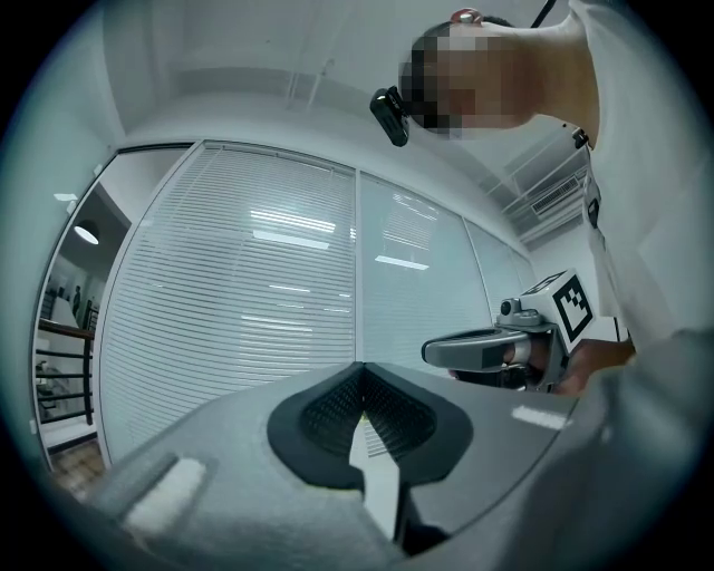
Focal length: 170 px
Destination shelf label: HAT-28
What is the distance between the surface at (366, 352) and the blinds at (257, 290), measured point to point? Answer in inches. about 19.7 in
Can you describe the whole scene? A wide fisheye view looks past a grey gripper device with black textured jaws towards glass partitions, some with blinds behind them. On the right, a person in a white top with a pixelated face wears a small dark device on the head and holds a similar gripper with a black-and-white square marker. An opening on the left leads to another area with dark railings or shelves.
Tell me if the surface at (449, 331) is beyond 68 in from the camera. no
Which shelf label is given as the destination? The destination shelf label is HAT-28.
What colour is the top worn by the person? The person's top is white.
What distance is the blinds at (257, 290) from the camera at? Answer in inches. about 23.4 in
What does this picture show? It is a fisheye view from a gripper device in an indoor space, with a person in a white top holding another gripper device nearby.
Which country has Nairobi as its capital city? Kenya
